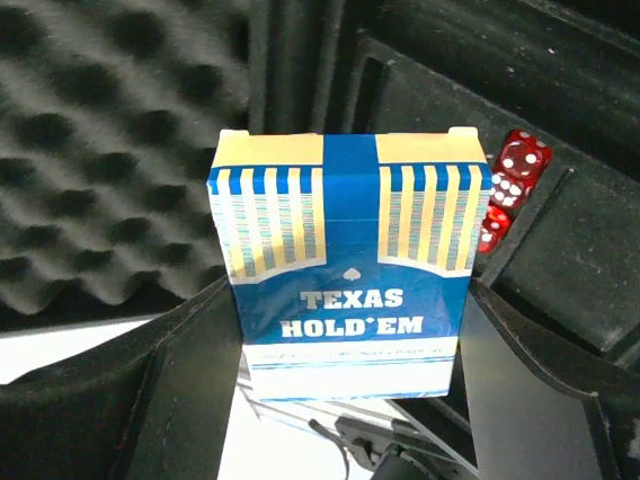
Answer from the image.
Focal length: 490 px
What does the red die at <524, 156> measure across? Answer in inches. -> 0.7 inches
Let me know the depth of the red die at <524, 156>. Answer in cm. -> 20.3 centimetres
